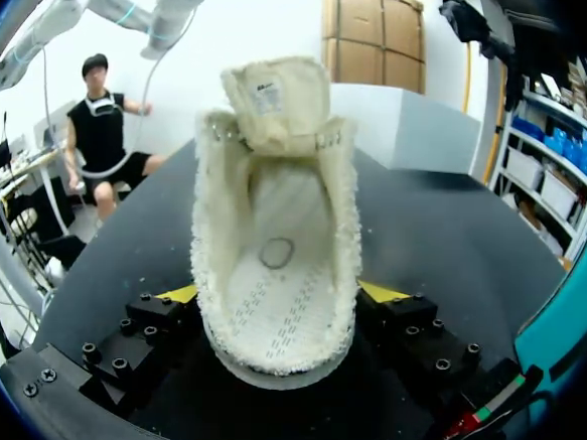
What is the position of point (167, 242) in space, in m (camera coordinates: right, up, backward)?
(-0.107, -0.020, -0.160)

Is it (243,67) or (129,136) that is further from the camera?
(129,136)

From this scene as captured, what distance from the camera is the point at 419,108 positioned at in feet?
0.921

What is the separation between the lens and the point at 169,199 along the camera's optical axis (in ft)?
0.713

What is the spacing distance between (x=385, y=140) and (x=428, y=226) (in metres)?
0.202

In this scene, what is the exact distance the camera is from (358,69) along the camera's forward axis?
1.122 metres

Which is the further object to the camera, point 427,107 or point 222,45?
point 222,45

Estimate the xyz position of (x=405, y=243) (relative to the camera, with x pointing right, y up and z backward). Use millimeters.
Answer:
(103, -22, -178)

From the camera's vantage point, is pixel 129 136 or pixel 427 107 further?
pixel 129 136

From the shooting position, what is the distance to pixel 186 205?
0.209m

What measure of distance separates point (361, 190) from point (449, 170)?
298mm

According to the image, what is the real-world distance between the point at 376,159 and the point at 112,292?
1.412ft

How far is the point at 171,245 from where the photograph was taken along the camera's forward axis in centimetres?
15.8

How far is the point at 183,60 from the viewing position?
1023 millimetres

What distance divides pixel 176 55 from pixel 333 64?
109.4 centimetres

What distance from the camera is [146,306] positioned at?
65 millimetres

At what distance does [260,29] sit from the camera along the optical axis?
3.228ft
